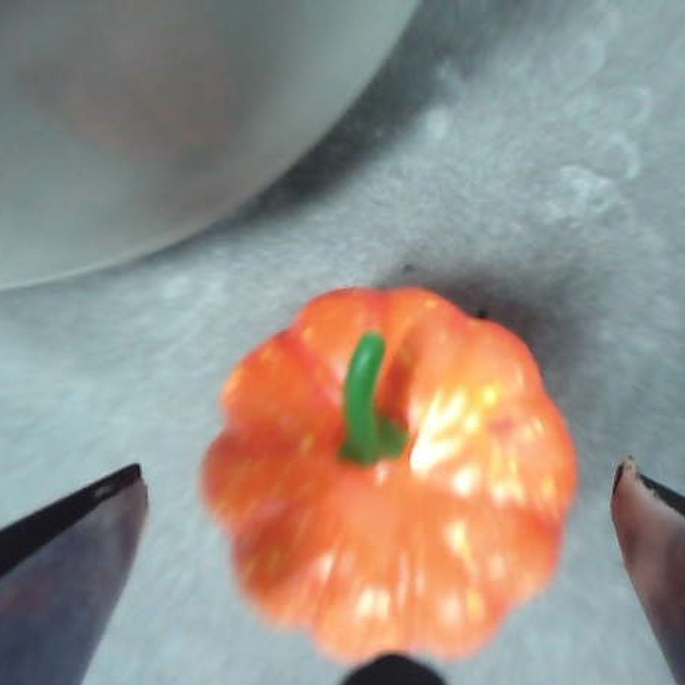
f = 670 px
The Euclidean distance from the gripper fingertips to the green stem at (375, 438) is 1.0 centimetres.
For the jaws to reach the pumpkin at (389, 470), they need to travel 0.1 centimetres to the right, 0.2 centimetres up and 0.1 centimetres forward.
